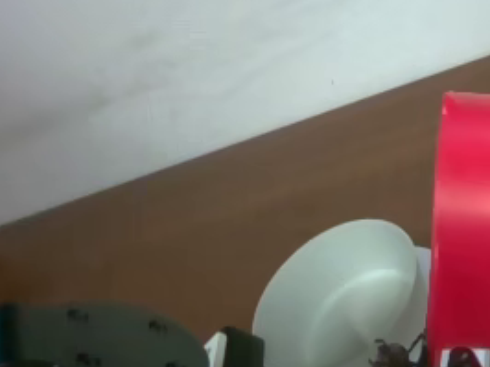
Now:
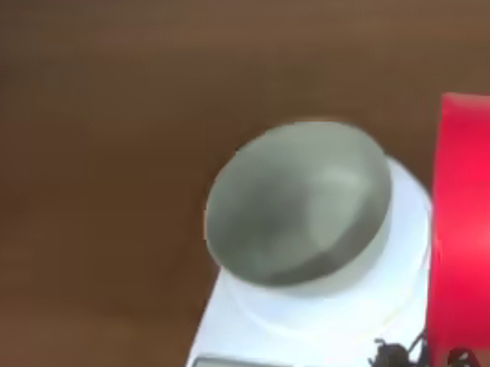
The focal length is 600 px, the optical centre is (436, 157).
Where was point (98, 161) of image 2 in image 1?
[188, 316]
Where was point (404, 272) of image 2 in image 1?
hidden
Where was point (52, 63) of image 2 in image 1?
[155, 245]
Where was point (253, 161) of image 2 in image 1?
[297, 270]
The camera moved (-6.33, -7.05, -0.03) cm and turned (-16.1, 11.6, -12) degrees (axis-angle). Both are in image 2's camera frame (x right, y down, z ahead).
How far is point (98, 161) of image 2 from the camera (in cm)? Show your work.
In image 1: (188, 316)
Lens distortion: small
Without the rotation = (188, 316) rotated by (16.1, -11.6, 12) degrees = (26, 80)
Parallax in y = 80 - 161 = -81 px
Pixels from centre = 80 - 157 = -77 px
Depth = (focal length * move down - pixels from centre * move ahead) / parallax = (600 * (-7.05) - (-77) * (-0.03)) / (-81) = (-4230 - 2.31) / (-81) = -4232.31 / (-81) = 52.3 cm
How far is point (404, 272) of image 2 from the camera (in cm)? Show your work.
In image 1: hidden, so can't triangulate
Depth by eye: about 38.7 cm
